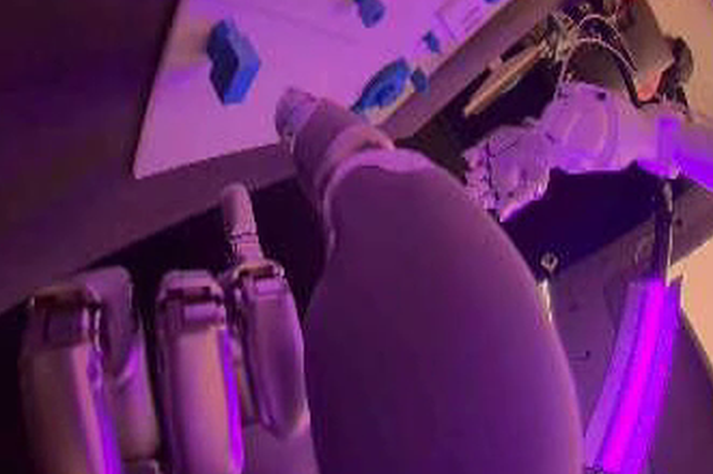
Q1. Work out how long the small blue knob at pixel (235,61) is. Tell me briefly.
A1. Best guess, 3.1 centimeters.

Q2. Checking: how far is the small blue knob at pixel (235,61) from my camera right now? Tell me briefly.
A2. Approximately 10.7 centimeters.

